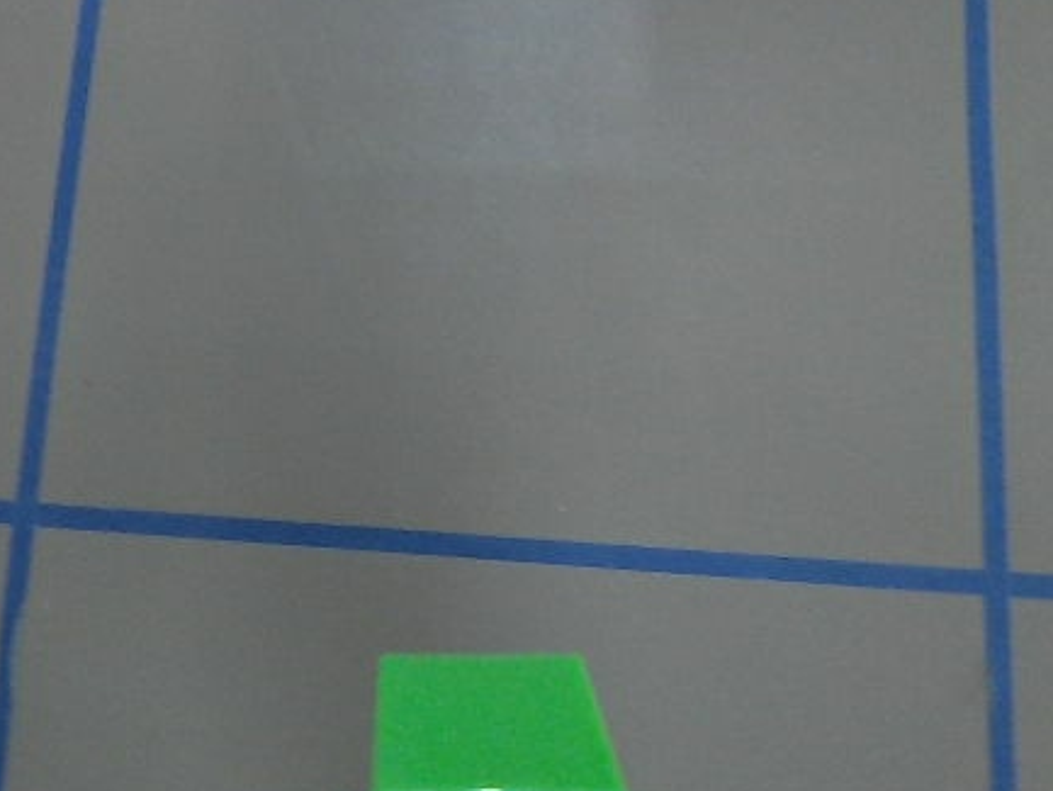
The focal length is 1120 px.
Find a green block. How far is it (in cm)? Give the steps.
Pixel: (492, 743)
Edge pixels: (375, 748), (611, 748)
Span in the image = 611 - 375 = 236 px
Actual span ~ 3.2 cm
Distance from the camera = focal length * actual span / span in the image = 1120 * 3.2 / 236 = 15.2 cm
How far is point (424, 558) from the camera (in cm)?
46.5
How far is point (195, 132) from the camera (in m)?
0.507
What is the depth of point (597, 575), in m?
0.460
